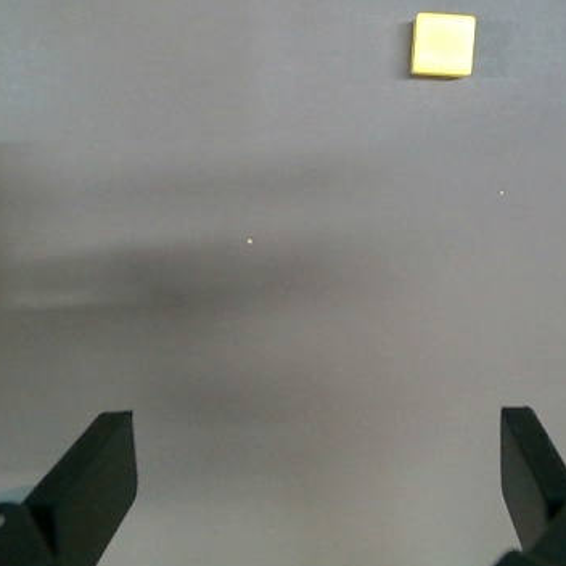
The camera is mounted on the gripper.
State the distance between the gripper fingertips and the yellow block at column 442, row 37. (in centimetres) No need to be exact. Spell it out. Forty-two centimetres
